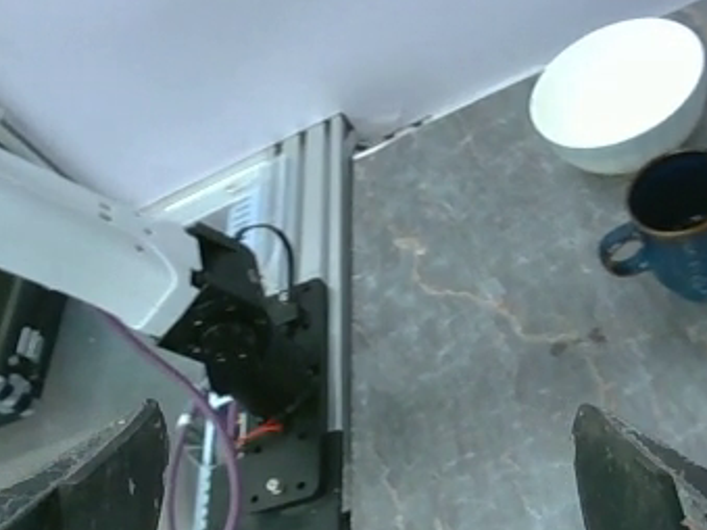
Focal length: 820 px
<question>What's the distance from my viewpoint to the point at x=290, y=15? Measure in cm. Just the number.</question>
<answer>75.4</answer>
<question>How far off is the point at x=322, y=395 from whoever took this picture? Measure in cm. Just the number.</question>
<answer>60.4</answer>
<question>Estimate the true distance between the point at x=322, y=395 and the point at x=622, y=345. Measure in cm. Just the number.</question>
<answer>22.1</answer>
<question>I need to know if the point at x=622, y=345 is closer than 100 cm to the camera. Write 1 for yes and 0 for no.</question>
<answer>1</answer>
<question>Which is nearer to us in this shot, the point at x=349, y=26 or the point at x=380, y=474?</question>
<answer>point at x=380, y=474</answer>
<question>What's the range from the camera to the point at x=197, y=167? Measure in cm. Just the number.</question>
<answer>89.1</answer>
